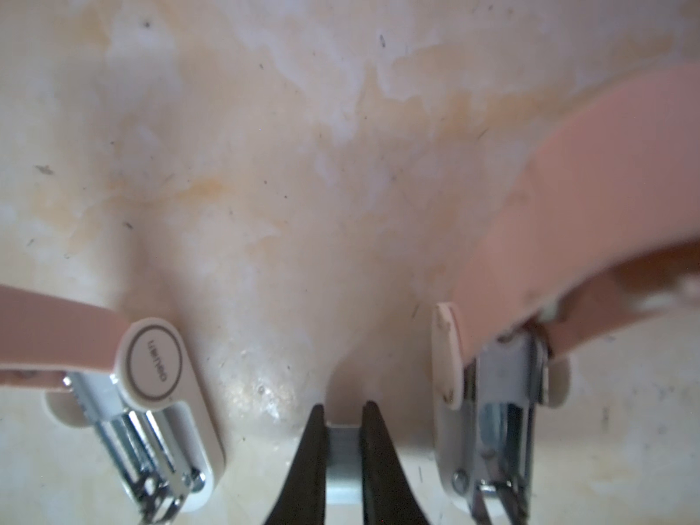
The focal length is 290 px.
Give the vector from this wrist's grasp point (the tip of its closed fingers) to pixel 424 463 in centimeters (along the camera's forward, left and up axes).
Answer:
(0.8, -3.0, -1.6)

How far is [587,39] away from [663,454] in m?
0.119

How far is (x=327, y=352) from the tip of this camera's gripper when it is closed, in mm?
21

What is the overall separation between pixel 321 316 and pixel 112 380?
63 millimetres

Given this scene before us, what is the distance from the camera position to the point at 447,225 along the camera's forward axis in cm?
9.0

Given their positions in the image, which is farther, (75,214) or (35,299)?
(75,214)

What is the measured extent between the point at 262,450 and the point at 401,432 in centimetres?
5.0

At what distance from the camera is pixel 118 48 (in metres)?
0.088

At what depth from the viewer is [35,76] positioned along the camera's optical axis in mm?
91

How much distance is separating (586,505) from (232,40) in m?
0.179

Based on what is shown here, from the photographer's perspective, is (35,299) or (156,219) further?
(156,219)

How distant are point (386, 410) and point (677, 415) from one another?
0.289ft

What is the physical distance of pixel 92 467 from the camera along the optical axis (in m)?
0.113

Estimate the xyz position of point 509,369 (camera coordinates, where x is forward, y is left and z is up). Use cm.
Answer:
(7.4, -3.9, -2.5)

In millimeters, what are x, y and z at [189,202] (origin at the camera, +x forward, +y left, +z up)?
(94, 53, 19)

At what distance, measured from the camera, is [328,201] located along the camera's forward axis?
0.091m

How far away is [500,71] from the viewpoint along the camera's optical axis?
3.25 inches

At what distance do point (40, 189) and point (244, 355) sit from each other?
0.089 m

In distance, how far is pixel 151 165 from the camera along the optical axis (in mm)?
93

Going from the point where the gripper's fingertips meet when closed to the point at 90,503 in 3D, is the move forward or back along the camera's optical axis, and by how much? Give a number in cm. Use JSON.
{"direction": "forward", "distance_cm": 2.1}

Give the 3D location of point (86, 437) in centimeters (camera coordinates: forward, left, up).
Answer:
(11.1, 10.2, -6.4)

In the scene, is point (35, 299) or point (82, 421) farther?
point (82, 421)

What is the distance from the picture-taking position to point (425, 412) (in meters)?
0.100

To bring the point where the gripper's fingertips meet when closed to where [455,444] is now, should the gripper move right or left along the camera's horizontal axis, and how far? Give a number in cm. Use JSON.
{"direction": "right", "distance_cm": 3.5}

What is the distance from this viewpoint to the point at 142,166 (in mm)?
93
